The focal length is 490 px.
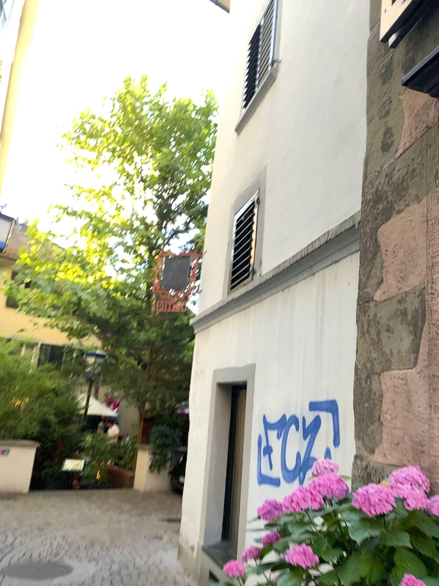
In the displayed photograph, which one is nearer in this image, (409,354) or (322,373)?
(409,354)

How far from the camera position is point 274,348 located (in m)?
4.01

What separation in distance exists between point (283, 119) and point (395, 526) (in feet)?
13.4

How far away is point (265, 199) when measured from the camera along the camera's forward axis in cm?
493

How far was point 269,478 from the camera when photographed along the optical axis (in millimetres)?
3686

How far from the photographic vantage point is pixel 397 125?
2164 millimetres

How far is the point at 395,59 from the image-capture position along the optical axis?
227 centimetres

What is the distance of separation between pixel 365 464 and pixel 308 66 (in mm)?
3460

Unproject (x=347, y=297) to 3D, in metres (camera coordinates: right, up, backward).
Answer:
(0.79, -0.07, -3.02)

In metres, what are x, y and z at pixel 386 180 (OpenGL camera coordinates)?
(0.76, 0.48, -2.21)

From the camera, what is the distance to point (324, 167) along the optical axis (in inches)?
141

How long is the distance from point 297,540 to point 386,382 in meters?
0.72

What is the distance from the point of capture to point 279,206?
14.6ft

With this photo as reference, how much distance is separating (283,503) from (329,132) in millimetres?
2843

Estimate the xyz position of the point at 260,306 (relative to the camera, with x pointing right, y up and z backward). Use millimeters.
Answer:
(382, -181, -4441)

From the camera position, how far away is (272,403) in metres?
3.88

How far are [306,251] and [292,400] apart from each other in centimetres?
107

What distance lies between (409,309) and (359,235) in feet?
1.93

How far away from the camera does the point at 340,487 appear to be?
159 centimetres
